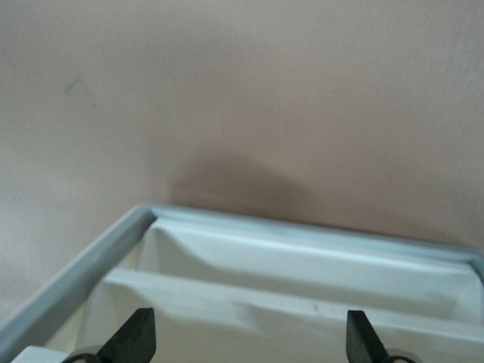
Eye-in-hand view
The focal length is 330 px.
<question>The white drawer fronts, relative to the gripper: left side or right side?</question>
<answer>Right</answer>
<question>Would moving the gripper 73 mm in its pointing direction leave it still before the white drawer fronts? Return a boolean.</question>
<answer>True</answer>
